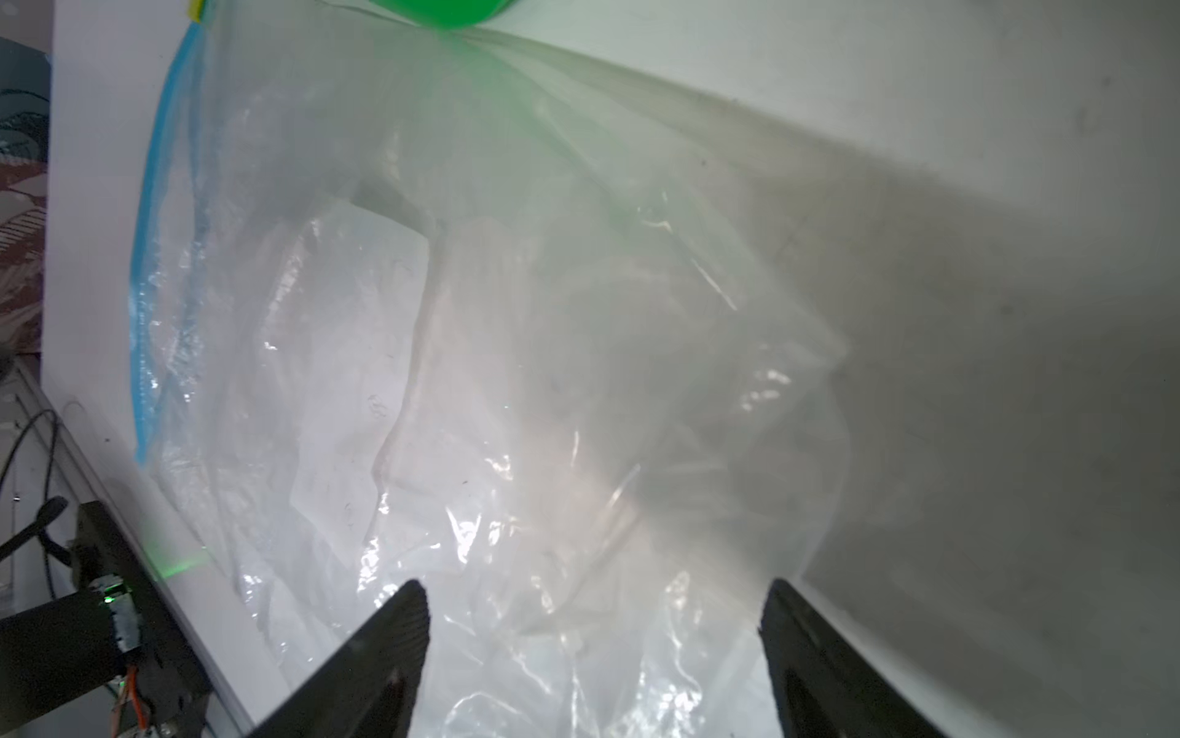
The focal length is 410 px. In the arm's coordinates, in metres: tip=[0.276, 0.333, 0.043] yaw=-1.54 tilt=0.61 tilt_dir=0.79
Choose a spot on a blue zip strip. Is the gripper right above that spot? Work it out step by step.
Blue zip strip: pixel (141, 256)
Where the gripper would land: (644, 539)
Error right in the image ≈ -0.348 m
Error up in the image ≈ 0.110 m
Image right, in the arm's axes = (cos(yaw), sin(yaw)) = (cos(-1.54), sin(-1.54)) = (0.031, -1.000)
Image up, in the arm's axes = (-sin(yaw), cos(yaw)) = (1.000, 0.031)
Move = error right · image right + error up · image up = -0.348 · (0.031, -1.000) + 0.110 · (1.000, 0.031) = (0.099, 0.351) m
Goal = tip + move = (0.276, 0.333) + (0.099, 0.351) = (0.375, 0.684) m
Distance to move = √(0.099² + 0.351²) = 0.365 m
Lined up (within 0.02 m)? 0.365 ≥ 0.02, so no
